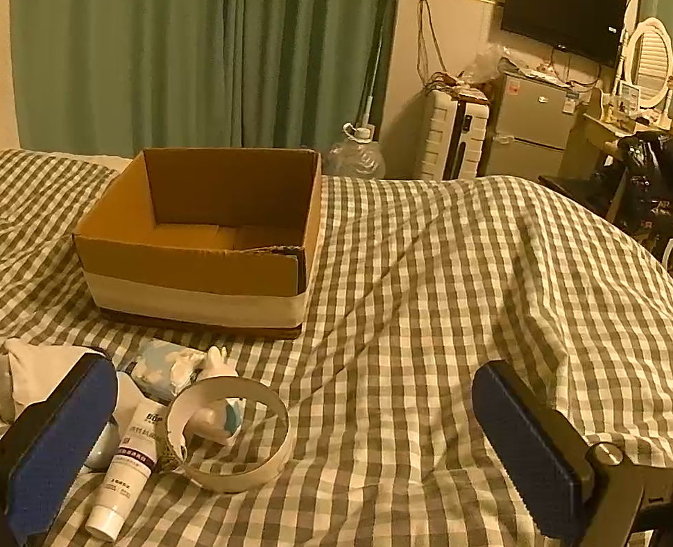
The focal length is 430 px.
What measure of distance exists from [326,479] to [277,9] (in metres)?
2.296

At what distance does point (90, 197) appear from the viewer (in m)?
0.547

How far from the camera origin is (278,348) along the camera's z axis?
39.4cm

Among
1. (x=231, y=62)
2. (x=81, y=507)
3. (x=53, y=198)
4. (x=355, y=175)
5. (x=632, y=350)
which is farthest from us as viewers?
(x=231, y=62)

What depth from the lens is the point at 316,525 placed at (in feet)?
0.672

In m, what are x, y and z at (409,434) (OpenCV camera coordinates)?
(0.050, 0.109, 0.272)

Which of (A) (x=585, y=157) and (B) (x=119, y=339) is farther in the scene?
(A) (x=585, y=157)

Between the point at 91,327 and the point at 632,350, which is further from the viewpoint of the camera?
the point at 91,327

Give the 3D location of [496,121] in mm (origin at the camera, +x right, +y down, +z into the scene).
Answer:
(733, -662, 1753)

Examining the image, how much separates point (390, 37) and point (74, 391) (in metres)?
2.277

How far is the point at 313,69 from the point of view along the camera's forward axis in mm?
2123

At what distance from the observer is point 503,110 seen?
1.721 meters

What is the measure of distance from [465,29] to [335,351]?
209.1cm

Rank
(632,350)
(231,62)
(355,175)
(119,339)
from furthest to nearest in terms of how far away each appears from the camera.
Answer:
(231,62)
(355,175)
(119,339)
(632,350)

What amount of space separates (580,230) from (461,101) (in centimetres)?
148.2

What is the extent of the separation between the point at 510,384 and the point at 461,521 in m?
0.131

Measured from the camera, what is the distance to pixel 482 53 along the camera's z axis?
6.123ft

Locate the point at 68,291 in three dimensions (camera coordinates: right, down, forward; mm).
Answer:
(-281, 25, 390)

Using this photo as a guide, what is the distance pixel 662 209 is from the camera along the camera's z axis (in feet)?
3.607

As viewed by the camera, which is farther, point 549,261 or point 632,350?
point 549,261

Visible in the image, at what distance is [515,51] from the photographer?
6.135 ft

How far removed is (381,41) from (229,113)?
925 millimetres

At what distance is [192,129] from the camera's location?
1793 mm
